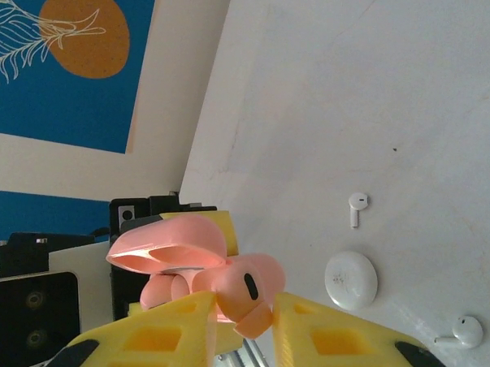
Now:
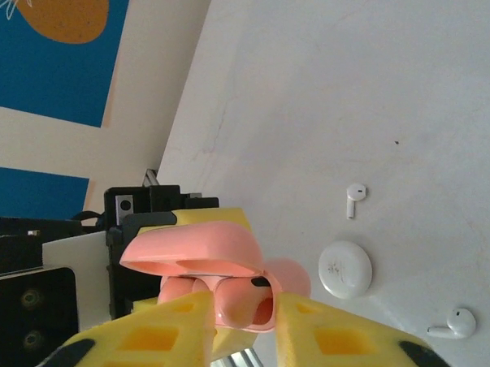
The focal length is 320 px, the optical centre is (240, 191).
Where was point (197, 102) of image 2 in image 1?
[212, 125]
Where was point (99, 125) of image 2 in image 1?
[123, 151]
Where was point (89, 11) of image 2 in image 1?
[112, 48]
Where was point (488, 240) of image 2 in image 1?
[489, 243]
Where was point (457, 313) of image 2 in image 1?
[463, 321]
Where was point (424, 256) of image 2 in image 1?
[427, 262]
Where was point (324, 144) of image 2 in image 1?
[327, 157]
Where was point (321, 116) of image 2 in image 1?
[323, 129]
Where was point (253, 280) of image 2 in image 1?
moved
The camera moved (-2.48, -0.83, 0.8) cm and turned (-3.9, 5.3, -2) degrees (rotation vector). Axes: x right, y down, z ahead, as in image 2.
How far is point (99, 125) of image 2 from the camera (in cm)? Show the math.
Same point in image 1: (123, 151)
Lens distortion: small
Without the rotation = (123, 151) rotated by (3.9, -5.3, 2) degrees = (89, 122)
Parallax in x = 89 - 99 = -10 px
Pixels from centre = 89 - 240 = -151 px
Depth = (focal length * move right - pixels from centre * move ahead) / parallax = (320 * (-2.48) - (-151) * 0.8) / (-10) = (-793.6 - (-120.8)) / (-10) = -672.8 / (-10) = 67.3 cm
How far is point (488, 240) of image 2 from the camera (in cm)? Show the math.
Same point in image 1: (489, 243)
Lens distortion: small
Without the rotation = (489, 243) rotated by (3.9, -5.3, 2) degrees = (441, 226)
Parallax in x = 441 - 488 = -47 px
Pixels from centre = 441 - 240 = 201 px
Depth = (focal length * move right - pixels from centre * move ahead) / parallax = (320 * (-2.48) - 201 * 0.8) / (-47) = (-793.6 - 160.8) / (-47) = -954.4 / (-47) = 20.3 cm
